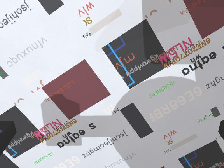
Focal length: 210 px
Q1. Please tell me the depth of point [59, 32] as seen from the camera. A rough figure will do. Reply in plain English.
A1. 144 mm.

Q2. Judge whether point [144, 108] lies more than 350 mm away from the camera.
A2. no

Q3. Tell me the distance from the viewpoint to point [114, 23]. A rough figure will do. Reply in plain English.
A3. Roughly 141 mm.

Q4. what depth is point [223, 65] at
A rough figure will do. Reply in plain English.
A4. Looks like 149 mm.

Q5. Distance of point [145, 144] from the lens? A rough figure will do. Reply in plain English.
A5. Close to 176 mm.

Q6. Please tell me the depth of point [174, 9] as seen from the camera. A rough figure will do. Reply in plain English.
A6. Maybe 137 mm.

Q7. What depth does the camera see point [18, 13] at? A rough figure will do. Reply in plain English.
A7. About 140 mm.

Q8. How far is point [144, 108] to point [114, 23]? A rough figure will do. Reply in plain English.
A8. They're about 68 mm apart.

